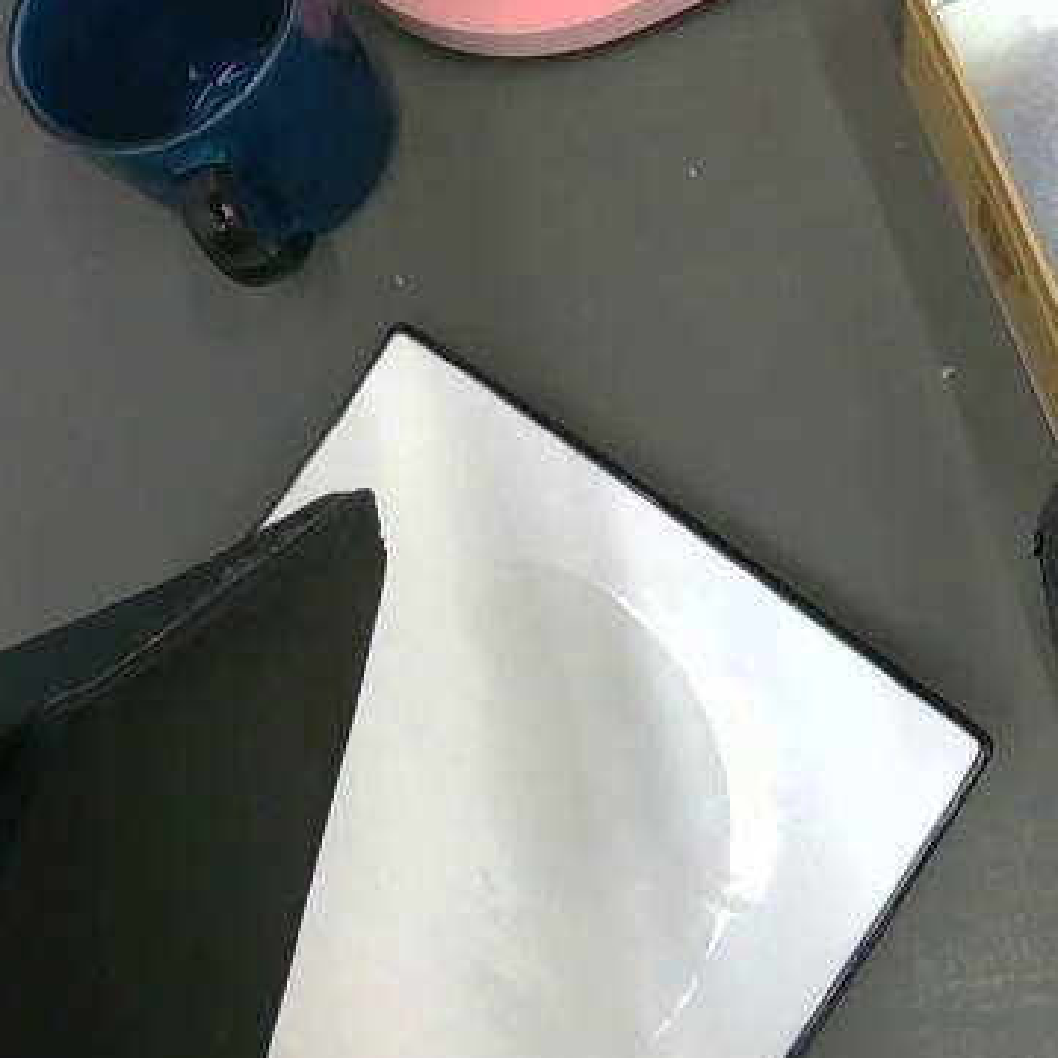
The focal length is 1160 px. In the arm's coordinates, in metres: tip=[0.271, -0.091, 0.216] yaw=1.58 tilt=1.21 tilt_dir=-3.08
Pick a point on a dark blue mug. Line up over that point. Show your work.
Dark blue mug: at (181, 51)
Where the gripper would land: (803, 656)
Offset right in the image ≈ -0.199 m
Offset up in the image ≈ 0.195 m
Image right, in the arm's axes = (cos(yaw), sin(yaw)) = (cos(1.58), sin(1.58)) = (-0.009, 1.000)
Image up, in the arm's axes = (-sin(yaw), cos(yaw)) = (-1.000, -0.009)
Move = offset right × image right + offset up × image up = -0.199 × (-0.009, 1.000) + 0.195 × (-1.000, -0.009) = (-0.193, -0.201) m
Target = tip + move = (0.271, -0.091) + (-0.193, -0.201) = (0.078, -0.292) m
Length of the move = √((-0.193)² + (-0.201)²) = 0.279 m
Lined up to begin with (within 0.02 m)? 0.279 ≥ 0.02, so no
